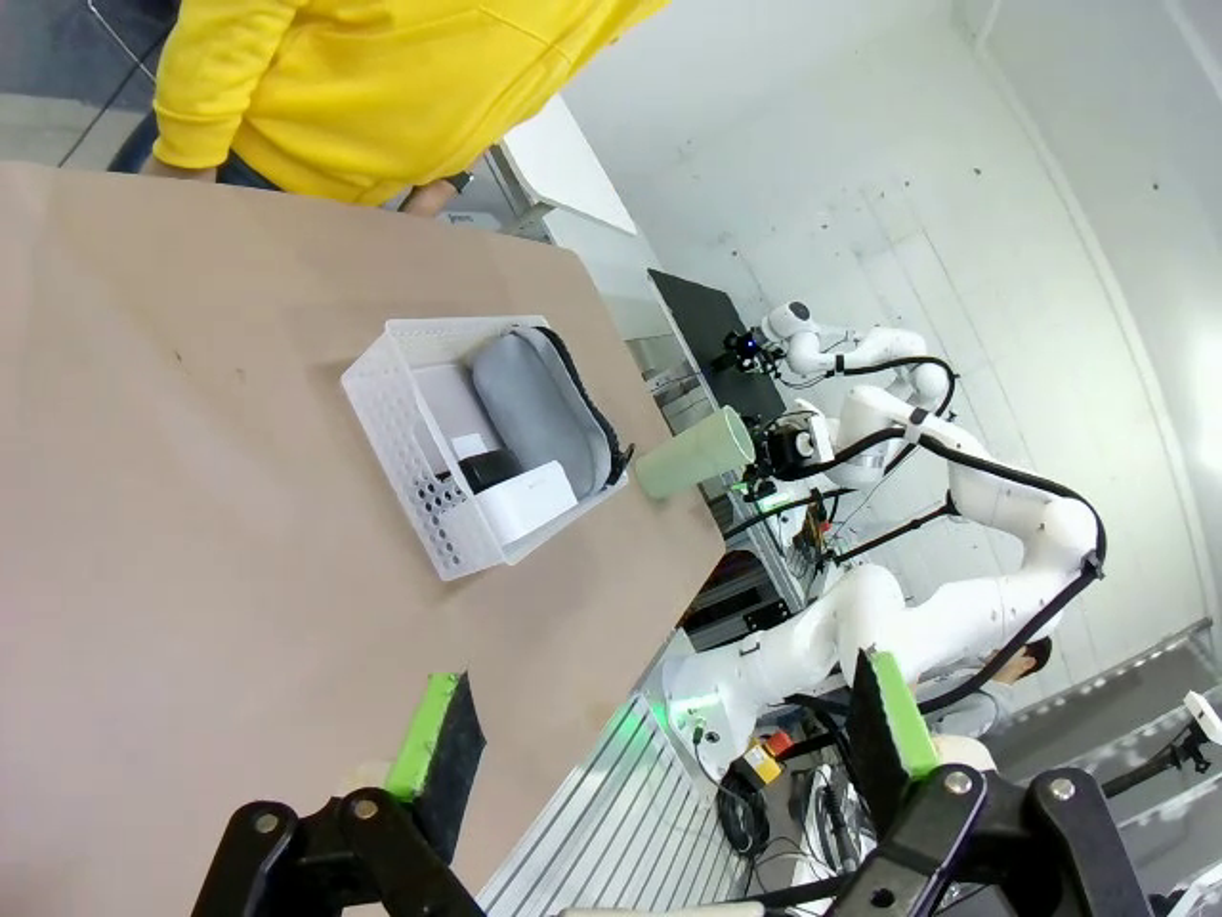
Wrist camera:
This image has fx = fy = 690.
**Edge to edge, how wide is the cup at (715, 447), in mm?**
74 mm

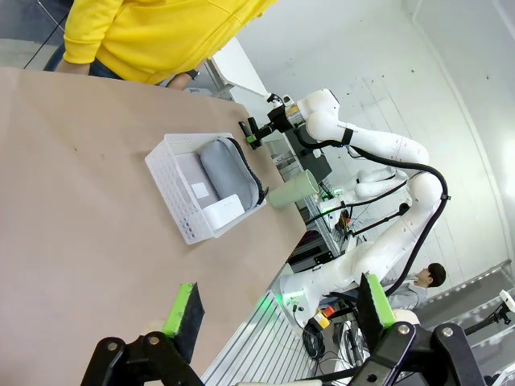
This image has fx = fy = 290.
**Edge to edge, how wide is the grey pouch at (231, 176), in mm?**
99 mm

